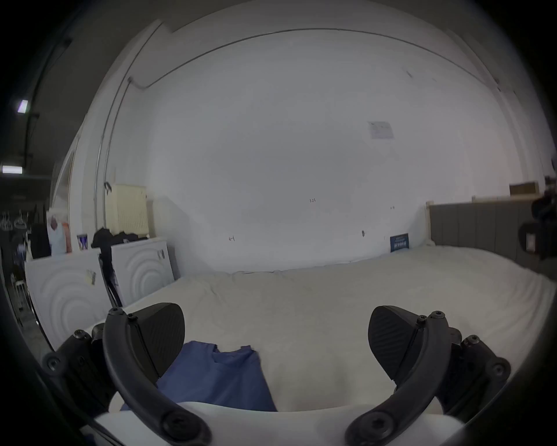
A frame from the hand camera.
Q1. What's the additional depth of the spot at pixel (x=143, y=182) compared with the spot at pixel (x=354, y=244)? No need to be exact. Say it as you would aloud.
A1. two hundred eighty-four millimetres

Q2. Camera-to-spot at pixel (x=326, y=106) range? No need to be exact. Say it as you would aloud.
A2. one thousand ninety-three millimetres

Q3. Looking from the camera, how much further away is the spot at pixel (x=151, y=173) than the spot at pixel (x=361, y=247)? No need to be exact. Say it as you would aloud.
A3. two hundred sixty-five millimetres

